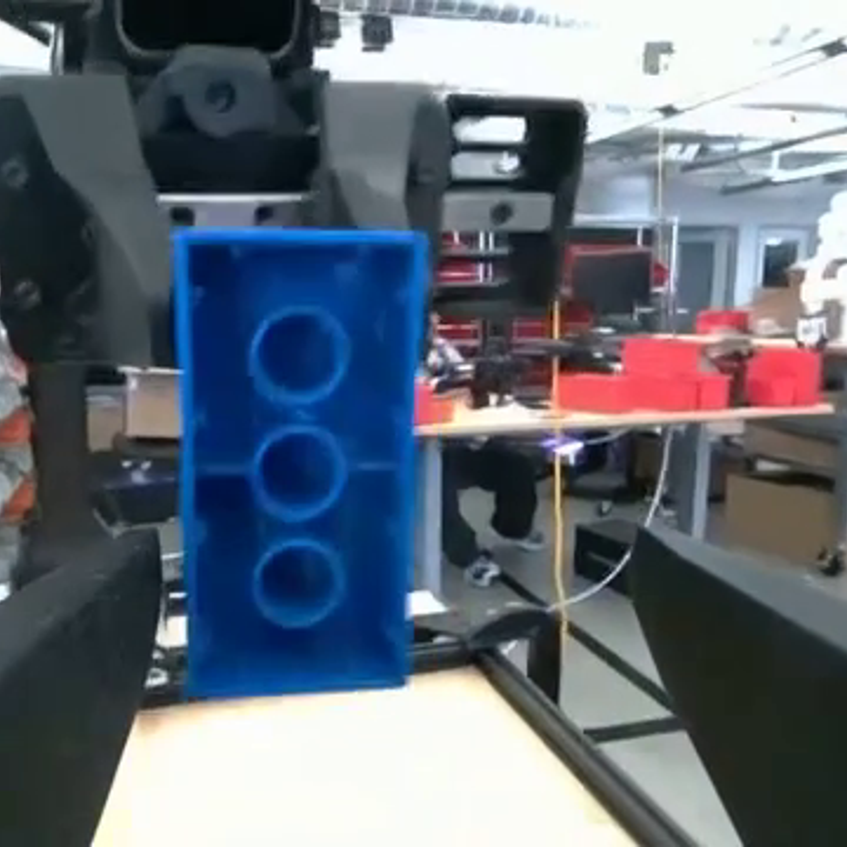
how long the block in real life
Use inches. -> 2.6 in
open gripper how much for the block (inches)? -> 1.3 in
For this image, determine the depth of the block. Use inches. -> 4.3 in
